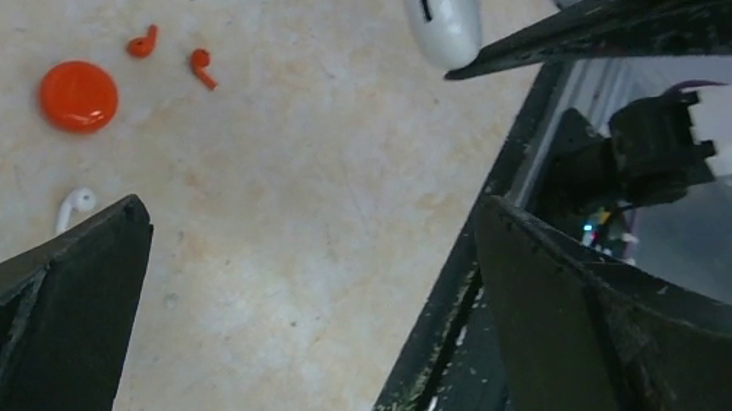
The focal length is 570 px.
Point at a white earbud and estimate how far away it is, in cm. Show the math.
Position in the image: (81, 198)
Edge pixels: (57, 220), (93, 191)
Apparent size = √((93 - 57)² + (220 - 191)²) = 46 px
Physical size ≈ 2.7 cm
Depth = focal length · physical size / apparent size = 570 · 2.7 / 46 = 33.5 cm
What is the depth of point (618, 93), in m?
0.71
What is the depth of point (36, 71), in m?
0.37
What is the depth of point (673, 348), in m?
0.07
